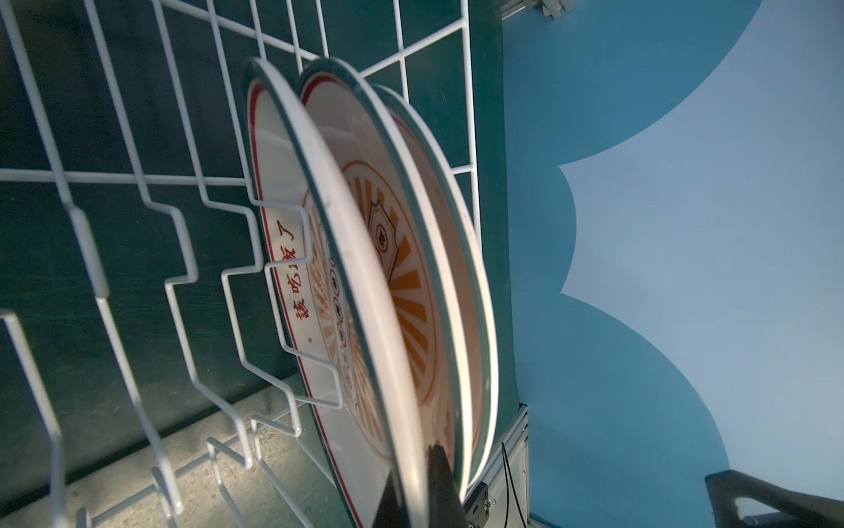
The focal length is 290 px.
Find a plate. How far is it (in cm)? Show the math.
Pixel: (446, 424)
Edges: (332, 59), (471, 444)
Apparent span = √((471 − 332)² + (444 − 59)²) = 409 px
True span ≈ 12.7 cm
Depth = focal length × true span / apparent span = 290 × 12.7 / 409 = 9.0 cm
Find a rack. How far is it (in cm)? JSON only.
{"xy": [218, 23], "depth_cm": 17.4}
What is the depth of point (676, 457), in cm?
51.5
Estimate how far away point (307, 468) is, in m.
0.248
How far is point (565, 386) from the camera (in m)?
0.602
